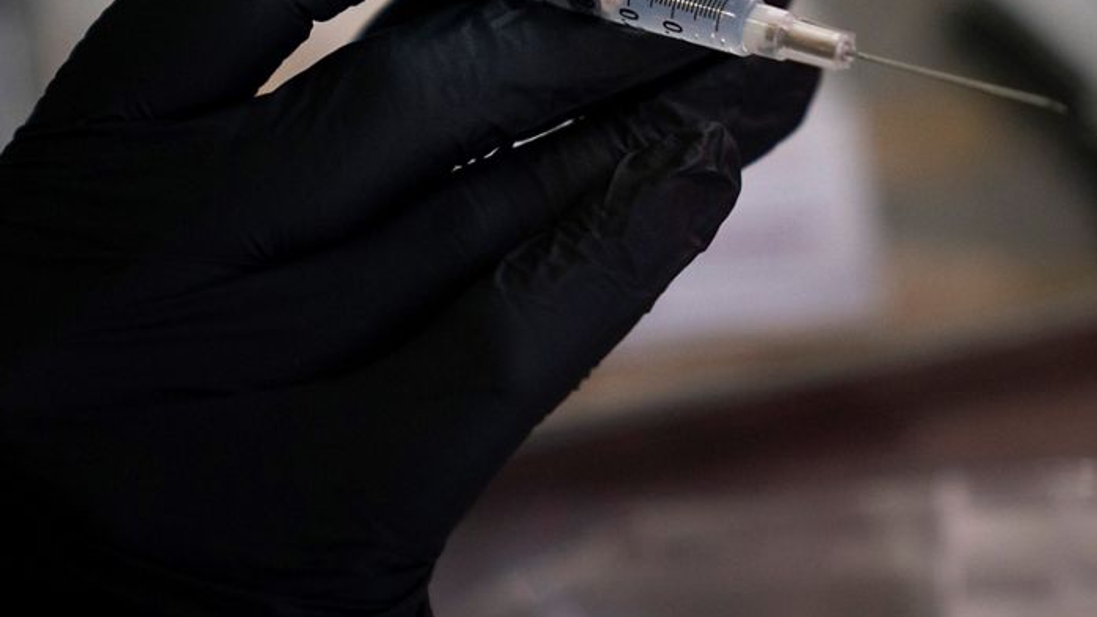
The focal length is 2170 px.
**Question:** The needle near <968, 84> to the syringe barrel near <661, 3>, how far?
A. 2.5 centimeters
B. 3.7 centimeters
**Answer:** B. 3.7 centimeters

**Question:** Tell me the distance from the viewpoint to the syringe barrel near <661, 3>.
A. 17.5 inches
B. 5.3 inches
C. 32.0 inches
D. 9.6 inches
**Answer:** D. 9.6 inches

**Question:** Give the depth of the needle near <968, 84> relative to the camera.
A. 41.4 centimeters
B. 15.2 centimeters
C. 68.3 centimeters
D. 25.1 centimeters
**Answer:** D. 25.1 centimeters

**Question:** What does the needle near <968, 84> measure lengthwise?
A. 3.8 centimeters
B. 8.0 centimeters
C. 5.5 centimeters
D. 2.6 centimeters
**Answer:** D. 2.6 centimeters

